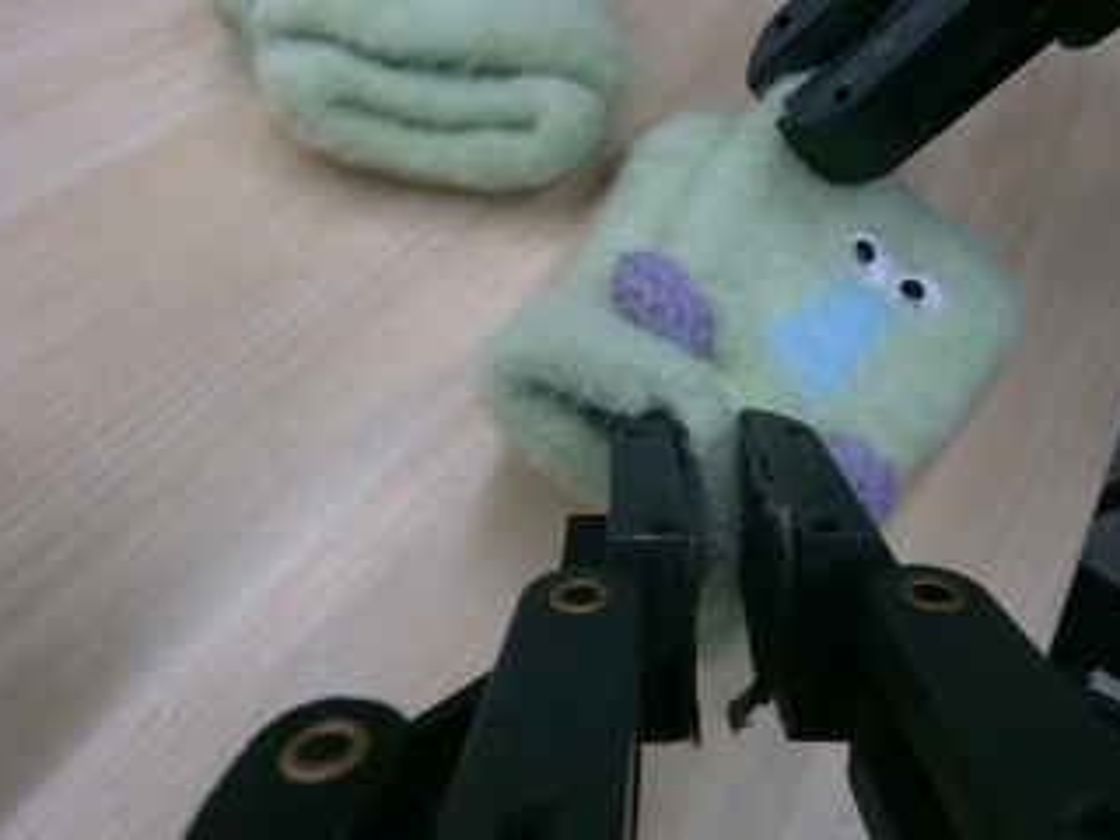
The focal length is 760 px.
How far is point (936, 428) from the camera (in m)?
0.121
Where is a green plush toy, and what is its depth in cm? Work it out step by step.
Position in the image: (449, 92)
Opposite edges: (267, 94), (617, 94)
Span in the image = 617 - 267 = 350 px
True span ≈ 6.5 cm
Distance from the camera = focal length * true span / span in the image = 760 * 6.5 / 350 = 14.1 cm
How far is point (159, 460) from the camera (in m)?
0.116
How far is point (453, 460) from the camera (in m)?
0.127
